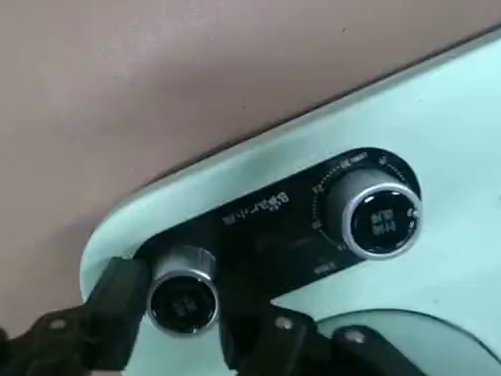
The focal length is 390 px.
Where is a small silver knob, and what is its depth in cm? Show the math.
Pixel: (373, 211)
Edges: (326, 213), (420, 213)
Apparent span = 420 - 326 = 94 px
True span: about 3.5 cm
Distance = focal length * true span / apparent span = 390 * 3.5 / 94 = 14.5 cm
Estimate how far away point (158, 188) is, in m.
0.168
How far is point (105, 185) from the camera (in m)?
0.216
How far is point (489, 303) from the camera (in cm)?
17.7
